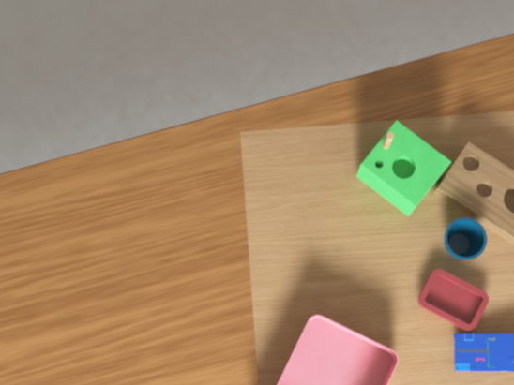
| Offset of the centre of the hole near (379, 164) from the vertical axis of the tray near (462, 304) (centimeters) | 18.2 cm |
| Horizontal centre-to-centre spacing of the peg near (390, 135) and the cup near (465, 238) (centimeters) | 14.5 cm |
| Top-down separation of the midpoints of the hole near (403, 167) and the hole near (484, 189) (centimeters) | 10.5 cm |
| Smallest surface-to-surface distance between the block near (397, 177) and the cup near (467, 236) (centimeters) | 4.4 cm |
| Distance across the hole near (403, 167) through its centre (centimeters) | 2.8 cm |
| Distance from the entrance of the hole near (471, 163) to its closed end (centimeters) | 0.9 cm |
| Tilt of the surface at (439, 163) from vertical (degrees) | 90° |
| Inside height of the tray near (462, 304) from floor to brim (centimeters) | 0.8 cm |
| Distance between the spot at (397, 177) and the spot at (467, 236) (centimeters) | 12.8 cm |
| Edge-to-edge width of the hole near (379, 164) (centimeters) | 1.0 cm |
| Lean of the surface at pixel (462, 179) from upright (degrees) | 90° |
